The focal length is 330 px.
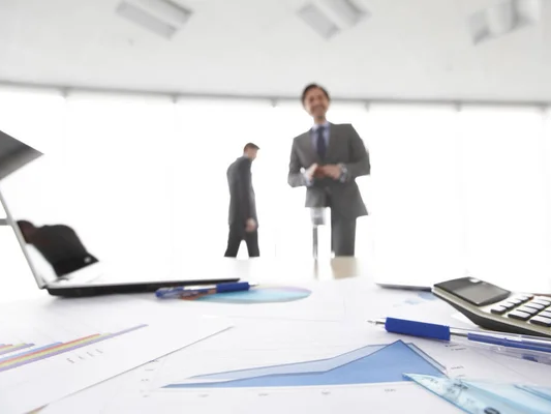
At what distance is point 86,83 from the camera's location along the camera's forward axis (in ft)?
13.7

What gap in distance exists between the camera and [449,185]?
5.04 m

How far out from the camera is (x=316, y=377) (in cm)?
25

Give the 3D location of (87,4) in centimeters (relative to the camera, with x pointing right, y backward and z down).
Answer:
(-157, -285, -169)

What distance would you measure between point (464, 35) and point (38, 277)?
405cm

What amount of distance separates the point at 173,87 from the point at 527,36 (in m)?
4.06

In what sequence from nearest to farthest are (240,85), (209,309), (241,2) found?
1. (209,309)
2. (241,2)
3. (240,85)

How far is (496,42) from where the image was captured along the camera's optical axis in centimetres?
346

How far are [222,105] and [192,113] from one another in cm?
43

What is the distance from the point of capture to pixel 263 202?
4679mm

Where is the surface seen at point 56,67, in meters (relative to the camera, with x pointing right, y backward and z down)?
(-2.44, -3.81, -1.55)

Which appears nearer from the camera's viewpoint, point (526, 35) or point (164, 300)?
point (164, 300)

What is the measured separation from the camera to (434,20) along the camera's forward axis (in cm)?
308

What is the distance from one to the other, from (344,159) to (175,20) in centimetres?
244

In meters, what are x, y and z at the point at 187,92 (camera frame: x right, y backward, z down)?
(-1.17, -4.51, -1.53)

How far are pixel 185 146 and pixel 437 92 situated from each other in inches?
141

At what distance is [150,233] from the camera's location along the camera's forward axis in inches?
173

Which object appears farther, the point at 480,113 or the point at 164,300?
the point at 480,113

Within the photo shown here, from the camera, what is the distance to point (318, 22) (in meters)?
3.20

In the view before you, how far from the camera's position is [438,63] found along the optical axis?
3.85 meters

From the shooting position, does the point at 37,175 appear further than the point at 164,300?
Yes

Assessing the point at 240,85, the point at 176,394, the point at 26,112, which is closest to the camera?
the point at 176,394

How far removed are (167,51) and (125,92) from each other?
1.20 m
